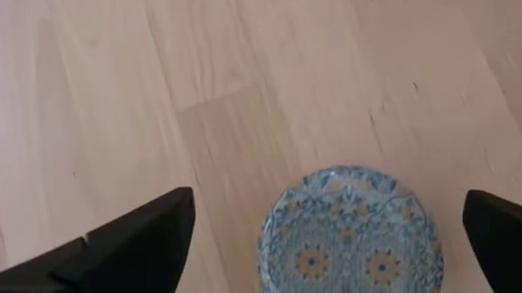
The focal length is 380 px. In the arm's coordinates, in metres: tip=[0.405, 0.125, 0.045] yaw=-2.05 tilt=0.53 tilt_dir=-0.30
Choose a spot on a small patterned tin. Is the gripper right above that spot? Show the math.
Small patterned tin: pixel (349, 259)
Going straight down, the gripper lands at: (334, 206)
Error right in the image ≈ 0.005 m
Error up in the image ≈ -0.016 m
Image right, in the arm's axes = (cos(yaw), sin(yaw)) = (cos(-2.05), sin(-2.05)) = (-0.461, -0.887)
Image up, in the arm's axes = (-sin(yaw), cos(yaw)) = (0.887, -0.461)
Move = error right × image right + error up × image up = 0.005 × (-0.461, -0.887) + (-0.016) × (0.887, -0.461) = (-0.016, 0.003) m
Target = tip + move = (0.405, 0.125) + (-0.016, 0.003) = (0.389, 0.128) m
Distance to move = √((-0.016)² + 0.003²) = 0.016 m
Lined up (within 0.02 m)? 0.016 < 0.02, so yes
